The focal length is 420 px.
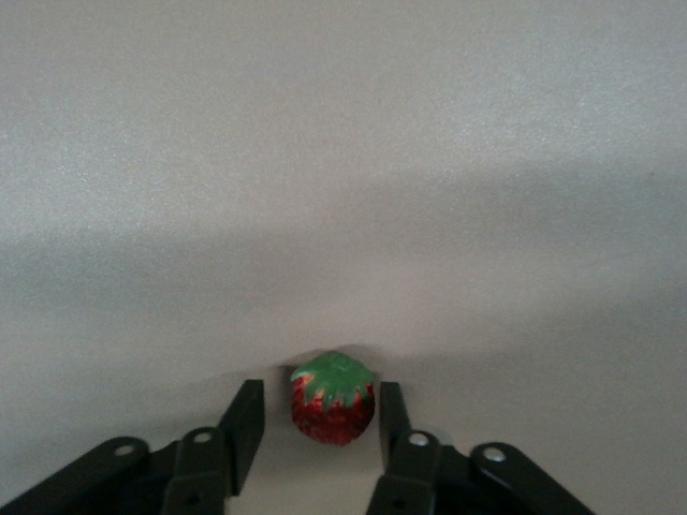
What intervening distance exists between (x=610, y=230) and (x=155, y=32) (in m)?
0.184

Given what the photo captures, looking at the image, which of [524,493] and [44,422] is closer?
[524,493]

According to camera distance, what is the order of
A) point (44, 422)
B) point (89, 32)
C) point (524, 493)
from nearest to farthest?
point (524, 493), point (89, 32), point (44, 422)

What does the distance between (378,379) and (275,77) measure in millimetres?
121

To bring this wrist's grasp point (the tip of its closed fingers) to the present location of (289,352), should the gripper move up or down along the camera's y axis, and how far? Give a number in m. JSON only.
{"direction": "up", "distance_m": 0.026}

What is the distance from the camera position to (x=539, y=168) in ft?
0.509

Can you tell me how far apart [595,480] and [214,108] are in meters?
0.215

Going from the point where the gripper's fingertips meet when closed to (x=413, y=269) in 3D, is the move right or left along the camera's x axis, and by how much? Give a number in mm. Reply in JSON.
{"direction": "right", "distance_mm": 36}

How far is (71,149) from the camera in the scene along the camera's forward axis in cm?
15.3

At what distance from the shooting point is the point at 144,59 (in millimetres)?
149

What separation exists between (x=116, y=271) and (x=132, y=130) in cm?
5.4

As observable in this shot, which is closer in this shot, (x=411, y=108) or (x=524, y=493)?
(x=524, y=493)

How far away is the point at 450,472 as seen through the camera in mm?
109

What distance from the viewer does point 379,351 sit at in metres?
0.165

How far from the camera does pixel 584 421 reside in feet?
0.559

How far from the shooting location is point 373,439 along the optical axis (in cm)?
17.1

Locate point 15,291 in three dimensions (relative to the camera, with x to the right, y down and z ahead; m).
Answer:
(-0.129, 0.011, 0.161)

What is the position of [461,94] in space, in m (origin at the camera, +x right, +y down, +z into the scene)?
(0.042, -0.061, 0.151)

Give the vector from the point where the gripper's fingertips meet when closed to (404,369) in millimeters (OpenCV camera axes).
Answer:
(33, -19, 2)

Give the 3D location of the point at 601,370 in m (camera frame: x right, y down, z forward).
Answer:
(0.103, 0.044, 0.167)

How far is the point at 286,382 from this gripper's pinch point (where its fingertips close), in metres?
0.020

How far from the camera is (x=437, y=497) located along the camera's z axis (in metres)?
0.105

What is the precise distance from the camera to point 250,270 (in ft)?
0.526

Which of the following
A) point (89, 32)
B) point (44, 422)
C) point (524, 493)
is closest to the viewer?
point (524, 493)

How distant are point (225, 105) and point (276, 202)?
0.039 metres

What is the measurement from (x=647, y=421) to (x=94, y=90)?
252 millimetres

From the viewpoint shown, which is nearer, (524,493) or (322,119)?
(524,493)
